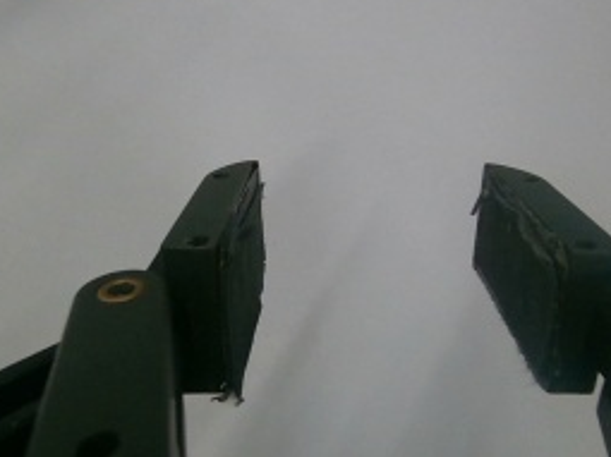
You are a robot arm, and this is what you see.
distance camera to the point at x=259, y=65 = 199 mm
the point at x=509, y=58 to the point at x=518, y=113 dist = 27 mm
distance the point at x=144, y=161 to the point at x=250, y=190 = 94 mm
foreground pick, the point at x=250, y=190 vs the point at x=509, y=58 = The point at x=250, y=190
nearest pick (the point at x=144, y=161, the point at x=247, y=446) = The point at x=247, y=446
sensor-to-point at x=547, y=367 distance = 83 mm
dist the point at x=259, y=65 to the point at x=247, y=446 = 134 mm
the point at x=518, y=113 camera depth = 202 mm
